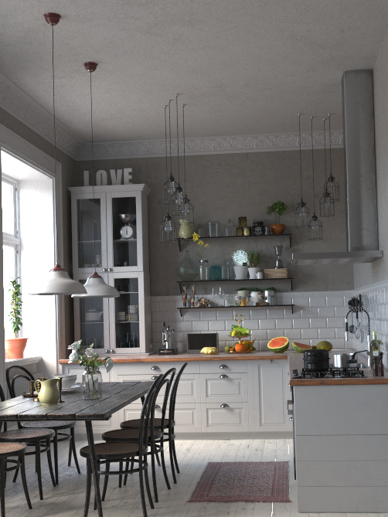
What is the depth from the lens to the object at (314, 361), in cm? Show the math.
Opposite edges: (303, 360), (329, 360)
Physical size parallel to the image plane: about 17.5 cm
Apparent size = 329 - 303 = 26 px
Focal length: about 680 px
Distance = focal length * physical size / apparent size = 680 * 17.5 / 26 = 457.7 cm
